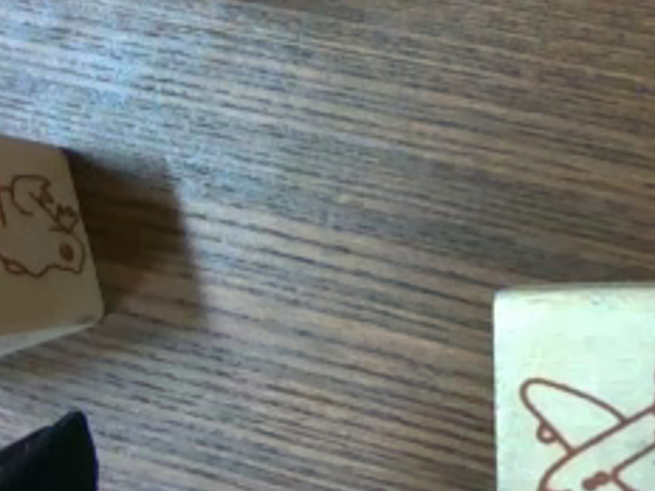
How far is the point at <487, 252> from where the picture was taken?
A: 13.4cm
B: 25.3cm
A
Give the depth of the point at <642, 187> relative to the camera.
A: 5.8cm
B: 27.3cm
C: 12.6cm
D: 2.7cm
C
Which is farther from the spot the photo was taken from, the point at <503, 308> or the point at <340, 74>?
A: the point at <340, 74>
B: the point at <503, 308>
A
which of the point at <100, 18> and the point at <506, 150> does the camera see from farther away
A: the point at <100, 18>
B: the point at <506, 150>
A
What's the z-distance of the point at <365, 385> from the camera?
A: 7.9cm
B: 14.1cm
B
